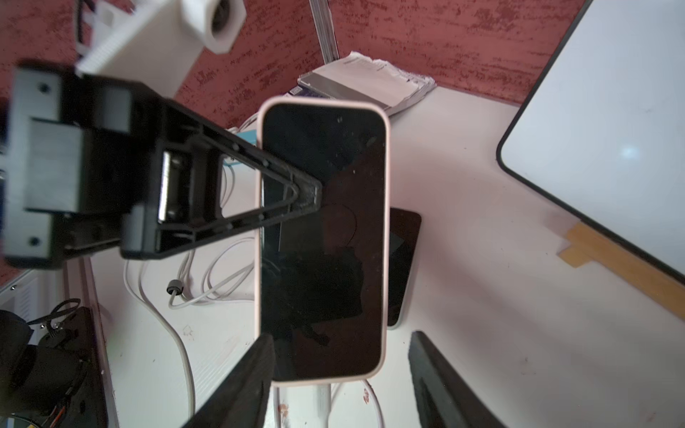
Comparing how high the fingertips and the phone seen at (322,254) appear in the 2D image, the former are lower.
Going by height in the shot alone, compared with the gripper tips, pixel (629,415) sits lower.
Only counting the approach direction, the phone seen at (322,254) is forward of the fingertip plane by 4.8 cm.
